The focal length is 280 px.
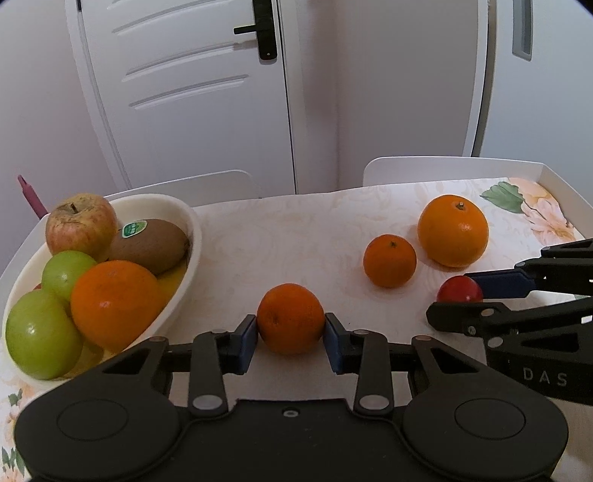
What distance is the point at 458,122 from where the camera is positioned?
33.2 cm

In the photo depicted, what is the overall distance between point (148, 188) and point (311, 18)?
948 millimetres

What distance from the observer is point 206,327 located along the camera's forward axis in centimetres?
16.9

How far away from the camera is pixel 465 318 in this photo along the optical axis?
12.9cm

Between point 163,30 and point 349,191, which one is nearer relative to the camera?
point 349,191

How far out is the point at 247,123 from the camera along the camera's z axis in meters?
1.041

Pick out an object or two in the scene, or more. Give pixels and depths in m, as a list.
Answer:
- orange (113, 301): 0.127 m
- brown kiwi (151, 244): 0.181 m
- white oval bowl (191, 234): 0.197 m
- blotchy red-yellow apple (81, 226): 0.174 m

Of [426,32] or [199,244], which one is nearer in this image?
[199,244]

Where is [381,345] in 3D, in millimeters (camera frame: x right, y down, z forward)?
(30, 36, 91)

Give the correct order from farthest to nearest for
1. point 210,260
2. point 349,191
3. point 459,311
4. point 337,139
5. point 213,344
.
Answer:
point 337,139 → point 349,191 → point 210,260 → point 459,311 → point 213,344

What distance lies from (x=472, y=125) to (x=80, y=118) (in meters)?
1.258

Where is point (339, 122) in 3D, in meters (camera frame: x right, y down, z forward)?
(0.171, -0.471, 1.043)

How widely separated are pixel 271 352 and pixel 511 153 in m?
0.448

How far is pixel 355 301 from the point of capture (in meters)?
0.180

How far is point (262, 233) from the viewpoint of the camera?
9.28 inches

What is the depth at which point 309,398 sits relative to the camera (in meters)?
0.132

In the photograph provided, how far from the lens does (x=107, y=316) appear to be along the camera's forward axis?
12.2 cm

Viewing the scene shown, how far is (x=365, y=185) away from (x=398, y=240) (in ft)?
0.354
